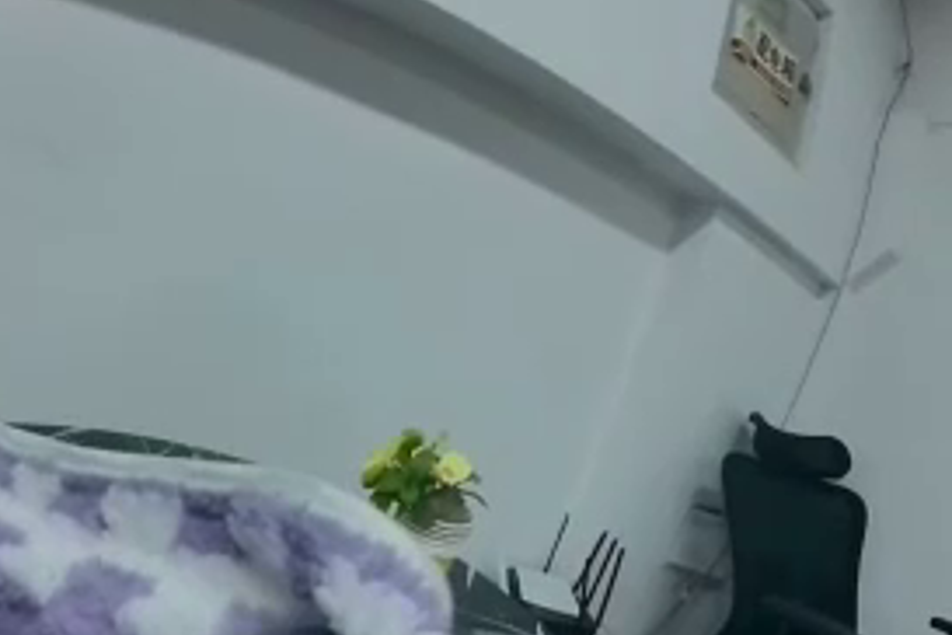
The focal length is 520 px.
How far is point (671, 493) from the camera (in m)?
1.39
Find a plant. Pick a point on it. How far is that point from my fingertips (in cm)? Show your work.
Where the fingertips would meet: at (380, 622), depth: about 10.7 cm
Plant: at (420, 483), depth: about 46.3 cm
Forward = object depth - fingertip depth = 46.3 - 10.7 = 35.6 cm
Right of the fingertips: about 1.4 cm
Down from the fingertips: about 4.4 cm
Straight-line distance = sqrt(forward^2 + right^2 + down^2) = sqrt(35.6^2 + 1.4^2 + 4.4^2) = 35.9 cm
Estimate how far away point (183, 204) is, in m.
0.83
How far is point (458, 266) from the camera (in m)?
1.05
